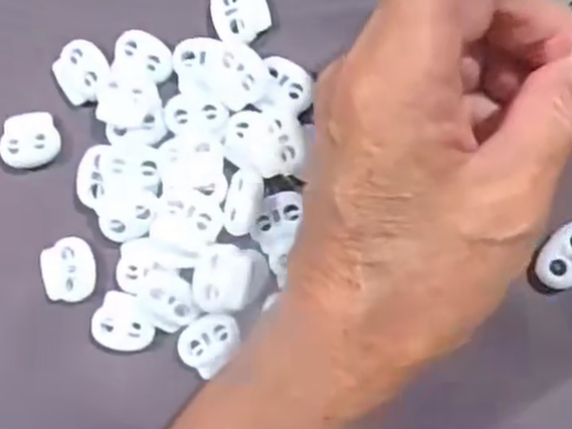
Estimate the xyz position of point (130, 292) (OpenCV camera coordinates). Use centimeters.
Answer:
(-5.3, 2.7, 26.4)

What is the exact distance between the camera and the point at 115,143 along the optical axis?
0.27m

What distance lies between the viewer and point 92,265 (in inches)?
10.75

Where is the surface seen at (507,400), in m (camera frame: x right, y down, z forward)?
(0.070, 0.059, 0.240)

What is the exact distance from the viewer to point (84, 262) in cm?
27.1

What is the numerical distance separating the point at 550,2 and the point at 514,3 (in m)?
0.01

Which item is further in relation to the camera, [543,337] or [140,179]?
[140,179]

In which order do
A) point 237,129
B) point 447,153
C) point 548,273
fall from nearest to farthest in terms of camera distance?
point 447,153 → point 548,273 → point 237,129

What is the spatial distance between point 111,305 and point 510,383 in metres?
0.14

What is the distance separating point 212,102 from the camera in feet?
0.84

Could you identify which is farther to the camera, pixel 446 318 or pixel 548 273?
pixel 548 273

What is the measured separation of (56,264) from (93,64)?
2.82 inches

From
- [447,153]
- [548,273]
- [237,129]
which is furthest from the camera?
[237,129]

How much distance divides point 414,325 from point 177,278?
0.10 meters

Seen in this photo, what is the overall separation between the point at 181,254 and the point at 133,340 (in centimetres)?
3.5

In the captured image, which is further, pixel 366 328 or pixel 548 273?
pixel 548 273

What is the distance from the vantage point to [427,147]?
0.18 metres

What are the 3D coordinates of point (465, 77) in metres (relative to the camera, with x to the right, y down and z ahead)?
(0.053, -0.040, 0.221)

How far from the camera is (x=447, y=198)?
0.596ft

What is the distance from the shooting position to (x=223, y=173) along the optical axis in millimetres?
257

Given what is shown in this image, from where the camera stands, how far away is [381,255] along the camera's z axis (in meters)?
0.18

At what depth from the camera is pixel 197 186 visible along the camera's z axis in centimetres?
25.6
